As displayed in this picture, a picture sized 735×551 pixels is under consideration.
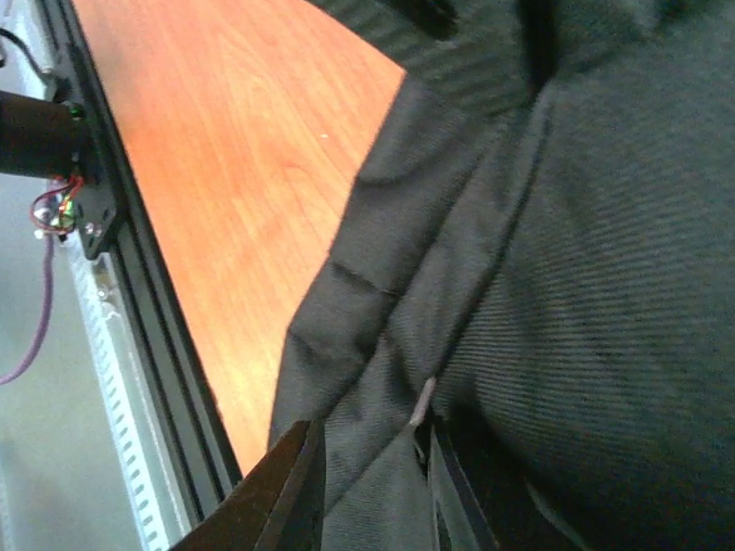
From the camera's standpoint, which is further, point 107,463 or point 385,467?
point 107,463

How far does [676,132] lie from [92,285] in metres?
0.44

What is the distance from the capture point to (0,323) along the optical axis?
1.938 ft

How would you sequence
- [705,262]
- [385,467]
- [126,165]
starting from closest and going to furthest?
[705,262], [385,467], [126,165]

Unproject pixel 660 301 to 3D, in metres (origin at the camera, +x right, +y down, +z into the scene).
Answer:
(0.037, 0.003, 0.061)

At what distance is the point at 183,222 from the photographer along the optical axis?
0.31 metres

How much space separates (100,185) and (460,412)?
370 mm

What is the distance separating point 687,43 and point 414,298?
2.44 inches

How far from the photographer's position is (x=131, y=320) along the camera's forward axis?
362mm

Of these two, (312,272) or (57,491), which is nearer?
(312,272)

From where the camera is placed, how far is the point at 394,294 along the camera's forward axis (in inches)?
4.14

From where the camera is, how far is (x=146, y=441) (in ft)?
1.13

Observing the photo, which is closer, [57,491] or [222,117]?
[222,117]

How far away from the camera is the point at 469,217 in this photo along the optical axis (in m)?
0.09

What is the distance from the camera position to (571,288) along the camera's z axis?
0.07 metres

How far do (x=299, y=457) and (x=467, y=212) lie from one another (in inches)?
2.07

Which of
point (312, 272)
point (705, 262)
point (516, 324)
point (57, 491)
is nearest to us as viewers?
point (705, 262)

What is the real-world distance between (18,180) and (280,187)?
456 mm

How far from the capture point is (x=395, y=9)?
7.6cm

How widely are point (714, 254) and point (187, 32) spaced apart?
332mm

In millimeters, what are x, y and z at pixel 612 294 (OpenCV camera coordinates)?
(33, 3, 66)

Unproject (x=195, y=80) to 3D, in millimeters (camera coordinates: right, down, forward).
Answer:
(-107, -121, 302)

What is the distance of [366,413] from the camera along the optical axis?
11.2 centimetres
